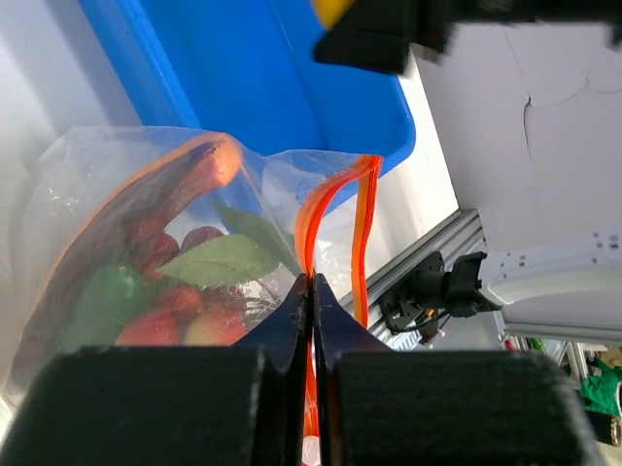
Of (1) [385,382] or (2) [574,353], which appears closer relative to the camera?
(1) [385,382]

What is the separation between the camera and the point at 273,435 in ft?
0.161

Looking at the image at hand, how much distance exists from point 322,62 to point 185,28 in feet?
0.718

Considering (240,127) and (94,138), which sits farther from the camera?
(240,127)

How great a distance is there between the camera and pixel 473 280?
0.549 metres

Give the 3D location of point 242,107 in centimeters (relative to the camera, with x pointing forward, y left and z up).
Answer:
(46.1, 8.7, 15.7)

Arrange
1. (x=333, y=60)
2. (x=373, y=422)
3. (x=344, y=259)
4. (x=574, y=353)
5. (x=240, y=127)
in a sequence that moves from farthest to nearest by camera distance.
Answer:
(x=574, y=353) > (x=344, y=259) > (x=240, y=127) > (x=333, y=60) > (x=373, y=422)

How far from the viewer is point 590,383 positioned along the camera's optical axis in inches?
49.73

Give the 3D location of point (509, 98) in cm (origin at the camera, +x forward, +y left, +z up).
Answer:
(72.8, -37.8, 26.6)

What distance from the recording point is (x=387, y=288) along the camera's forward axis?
0.608m

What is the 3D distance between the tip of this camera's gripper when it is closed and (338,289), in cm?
39.5

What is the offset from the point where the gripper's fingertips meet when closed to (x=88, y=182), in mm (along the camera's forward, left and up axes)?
(172, 190, 64)

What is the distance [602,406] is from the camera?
1218mm

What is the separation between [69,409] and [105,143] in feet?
1.162

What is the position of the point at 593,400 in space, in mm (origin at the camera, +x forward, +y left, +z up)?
(1234, -915, -540)

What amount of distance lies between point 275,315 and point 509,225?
2.770ft

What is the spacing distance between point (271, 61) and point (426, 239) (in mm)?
417

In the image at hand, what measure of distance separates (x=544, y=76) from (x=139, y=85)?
0.682 metres

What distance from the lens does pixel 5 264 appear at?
0.989 ft

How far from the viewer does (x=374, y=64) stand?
27.0 centimetres

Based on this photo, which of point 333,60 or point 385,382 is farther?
point 333,60

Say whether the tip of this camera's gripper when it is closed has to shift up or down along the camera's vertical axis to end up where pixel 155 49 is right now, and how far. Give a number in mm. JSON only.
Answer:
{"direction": "up", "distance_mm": 154}

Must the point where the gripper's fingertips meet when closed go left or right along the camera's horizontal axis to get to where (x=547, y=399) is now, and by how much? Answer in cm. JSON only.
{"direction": "right", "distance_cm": 2.1}

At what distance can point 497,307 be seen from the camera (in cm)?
53.7

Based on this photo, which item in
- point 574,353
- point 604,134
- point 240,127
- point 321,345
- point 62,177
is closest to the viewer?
point 321,345

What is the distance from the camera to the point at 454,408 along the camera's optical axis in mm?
31

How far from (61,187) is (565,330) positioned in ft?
3.072
